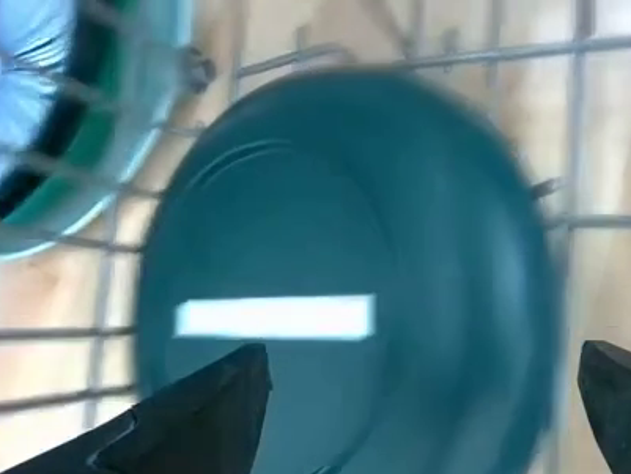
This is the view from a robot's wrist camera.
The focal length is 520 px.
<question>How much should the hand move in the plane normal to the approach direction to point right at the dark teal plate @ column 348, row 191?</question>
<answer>left 24 millimeters, up 24 millimeters</answer>
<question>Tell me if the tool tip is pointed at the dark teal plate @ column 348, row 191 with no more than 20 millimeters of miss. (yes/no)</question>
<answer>no</answer>
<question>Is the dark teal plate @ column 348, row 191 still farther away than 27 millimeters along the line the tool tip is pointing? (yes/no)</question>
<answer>yes</answer>
